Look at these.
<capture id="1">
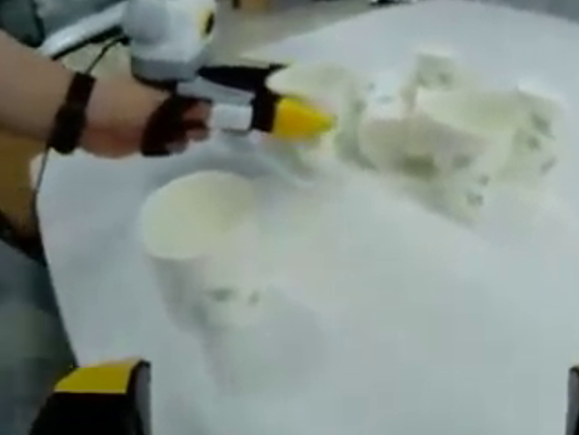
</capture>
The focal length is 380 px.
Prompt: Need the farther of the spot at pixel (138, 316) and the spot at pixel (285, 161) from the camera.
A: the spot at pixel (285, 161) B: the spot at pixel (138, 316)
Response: A

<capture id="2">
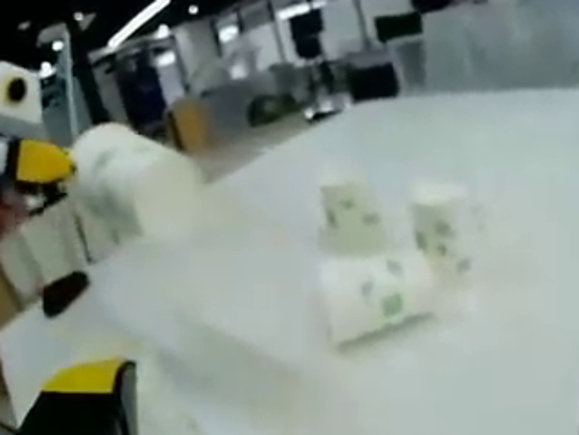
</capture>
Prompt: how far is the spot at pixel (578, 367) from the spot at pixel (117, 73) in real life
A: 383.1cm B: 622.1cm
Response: B

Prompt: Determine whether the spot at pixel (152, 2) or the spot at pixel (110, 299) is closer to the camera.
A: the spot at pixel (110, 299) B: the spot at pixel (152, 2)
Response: A

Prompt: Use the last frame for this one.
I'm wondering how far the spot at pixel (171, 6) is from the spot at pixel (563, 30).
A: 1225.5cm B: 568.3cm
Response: B

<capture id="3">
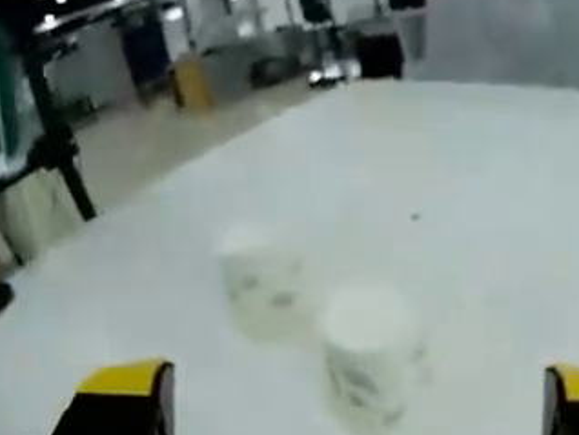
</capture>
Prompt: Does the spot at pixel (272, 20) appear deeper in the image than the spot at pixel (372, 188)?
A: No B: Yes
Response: B

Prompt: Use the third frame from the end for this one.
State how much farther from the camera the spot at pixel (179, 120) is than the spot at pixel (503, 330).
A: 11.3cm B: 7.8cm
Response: A

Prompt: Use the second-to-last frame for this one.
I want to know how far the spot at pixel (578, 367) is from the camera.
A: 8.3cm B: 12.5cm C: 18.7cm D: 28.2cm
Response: C

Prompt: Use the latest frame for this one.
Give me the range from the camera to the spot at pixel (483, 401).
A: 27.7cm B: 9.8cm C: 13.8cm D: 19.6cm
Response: D

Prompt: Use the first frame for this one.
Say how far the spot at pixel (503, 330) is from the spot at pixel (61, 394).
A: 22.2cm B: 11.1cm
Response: A

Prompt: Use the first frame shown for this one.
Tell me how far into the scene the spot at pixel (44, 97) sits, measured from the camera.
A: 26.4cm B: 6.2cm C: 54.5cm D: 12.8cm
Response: A

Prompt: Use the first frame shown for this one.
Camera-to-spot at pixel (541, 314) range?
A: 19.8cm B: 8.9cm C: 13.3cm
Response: A

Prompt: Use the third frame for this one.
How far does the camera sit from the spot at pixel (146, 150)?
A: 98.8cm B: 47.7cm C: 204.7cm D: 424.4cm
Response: D

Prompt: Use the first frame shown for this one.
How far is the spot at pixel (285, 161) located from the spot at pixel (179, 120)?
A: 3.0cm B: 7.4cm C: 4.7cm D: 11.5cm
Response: D

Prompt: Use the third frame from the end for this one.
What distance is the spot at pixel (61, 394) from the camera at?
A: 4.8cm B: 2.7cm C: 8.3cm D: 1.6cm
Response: C

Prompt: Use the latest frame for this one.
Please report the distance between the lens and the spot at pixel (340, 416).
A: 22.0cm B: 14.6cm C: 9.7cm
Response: A

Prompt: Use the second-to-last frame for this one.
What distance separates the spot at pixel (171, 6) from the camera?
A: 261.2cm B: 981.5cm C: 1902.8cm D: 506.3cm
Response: D

